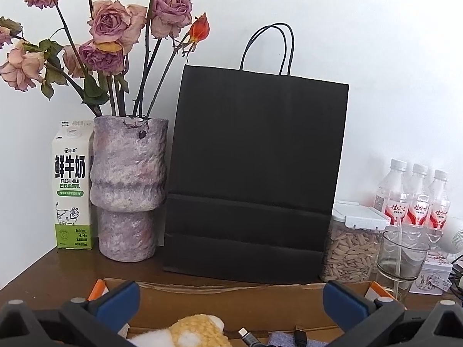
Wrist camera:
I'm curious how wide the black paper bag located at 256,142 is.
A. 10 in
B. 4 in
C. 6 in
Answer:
A
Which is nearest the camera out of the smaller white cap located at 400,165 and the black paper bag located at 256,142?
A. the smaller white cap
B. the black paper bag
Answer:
B
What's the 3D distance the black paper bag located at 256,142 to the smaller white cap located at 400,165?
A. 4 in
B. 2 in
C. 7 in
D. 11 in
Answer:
D
